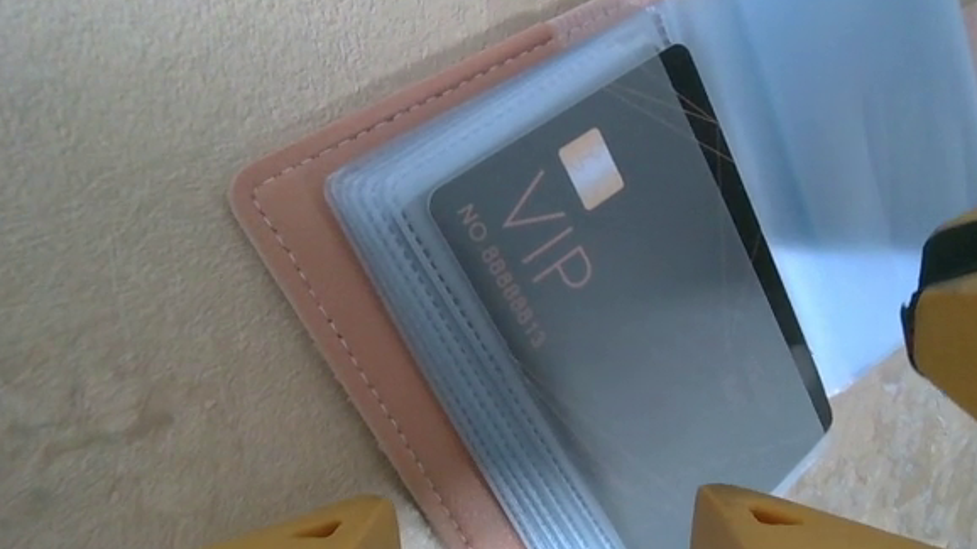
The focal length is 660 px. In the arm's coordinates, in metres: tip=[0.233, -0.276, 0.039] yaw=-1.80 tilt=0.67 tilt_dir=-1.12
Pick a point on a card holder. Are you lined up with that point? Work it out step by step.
Card holder: pixel (741, 2)
Spot straight below the gripper: (487, 482)
Offset right in the picture ≈ 0.053 m
Offset up in the picture ≈ 0.086 m
Picture right, in the arm's axes = (cos(yaw), sin(yaw)) = (cos(-1.80), sin(-1.80)) = (-0.227, -0.974)
Picture up, in the arm's axes = (-sin(yaw), cos(yaw)) = (0.974, -0.227)
Move = offset right × picture right + offset up × picture up = 0.053 × (-0.227, -0.974) + 0.086 × (0.974, -0.227) = (0.072, -0.071) m
Goal = tip + move = (0.233, -0.276) + (0.072, -0.071) = (0.305, -0.347) m
Length of the move = √(0.072² + (-0.071)²) = 0.101 m
Lined up (within 0.02 m)? 0.101 ≥ 0.02, so no
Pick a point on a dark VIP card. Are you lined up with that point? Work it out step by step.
Dark VIP card: pixel (633, 291)
Spot straight below the gripper: (487, 482)
Offset right in the picture ≈ 0.027 m
Offset up in the picture ≈ 0.031 m
Picture right, in the arm's axes = (cos(yaw), sin(yaw)) = (cos(-1.80), sin(-1.80)) = (-0.227, -0.974)
Picture up, in the arm's axes = (-sin(yaw), cos(yaw)) = (0.974, -0.227)
Move = offset right × picture right + offset up × picture up = 0.027 × (-0.227, -0.974) + 0.031 × (0.974, -0.227) = (0.024, -0.033) m
Goal = tip + move = (0.233, -0.276) + (0.024, -0.033) = (0.257, -0.309) m
Length of the move = √(0.024² + (-0.033)²) = 0.041 m
Lined up (within 0.02 m)? 0.041 ≥ 0.02, so no
